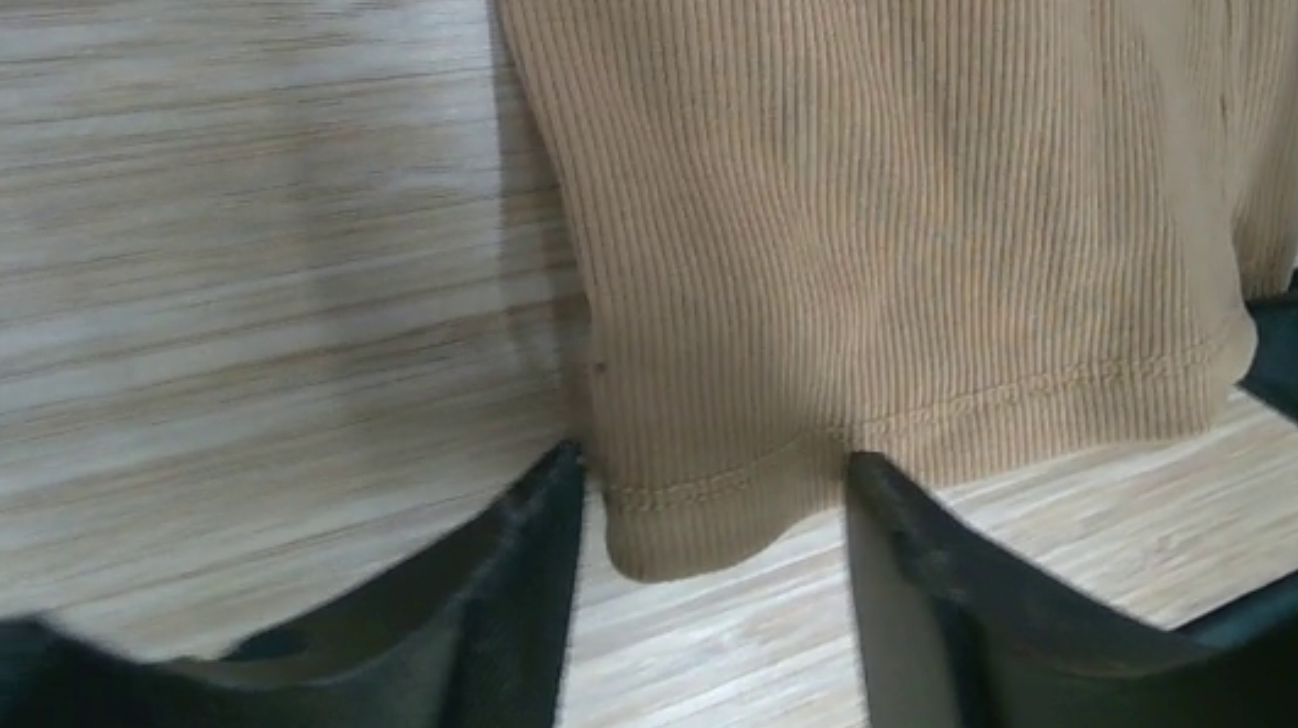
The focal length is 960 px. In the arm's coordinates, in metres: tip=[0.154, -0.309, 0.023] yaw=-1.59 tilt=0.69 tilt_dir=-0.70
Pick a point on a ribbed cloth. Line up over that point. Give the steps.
Ribbed cloth: pixel (920, 62)
Spot straight below the gripper: (718, 467)
Offset right in the image ≈ 0.030 m
Offset up in the image ≈ 0.061 m
Image right, in the arm's axes = (cos(yaw), sin(yaw)) = (cos(-1.59), sin(-1.59)) = (-0.019, -1.000)
Image up, in the arm's axes = (-sin(yaw), cos(yaw)) = (1.000, -0.019)
Move = offset right × image right + offset up × image up = 0.030 × (-0.019, -1.000) + 0.061 × (1.000, -0.019) = (0.060, -0.031) m
Goal = tip + move = (0.154, -0.309) + (0.060, -0.031) = (0.214, -0.340) m
Distance to move = √(0.060² + (-0.031)²) = 0.068 m
Lined up already (within 0.02 m)? 0.068 ≥ 0.02, so no
